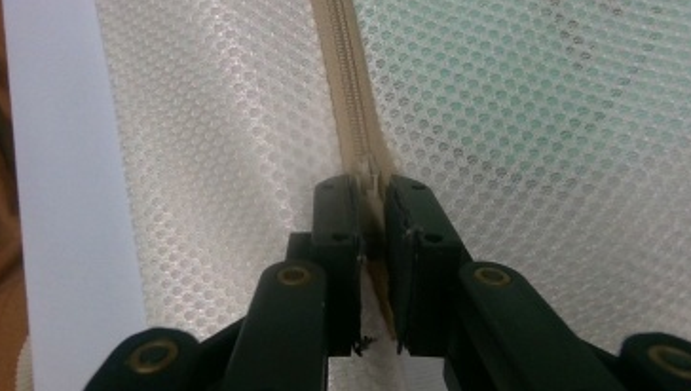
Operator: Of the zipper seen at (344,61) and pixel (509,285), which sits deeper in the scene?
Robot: the zipper seen at (344,61)
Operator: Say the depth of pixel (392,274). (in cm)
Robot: 8.8 centimeters
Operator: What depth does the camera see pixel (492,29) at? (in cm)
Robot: 13.9 centimeters
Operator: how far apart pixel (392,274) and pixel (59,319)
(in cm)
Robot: 12.2 centimeters
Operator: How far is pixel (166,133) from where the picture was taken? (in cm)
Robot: 13.9 centimeters
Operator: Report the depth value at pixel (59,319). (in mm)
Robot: 137 millimeters
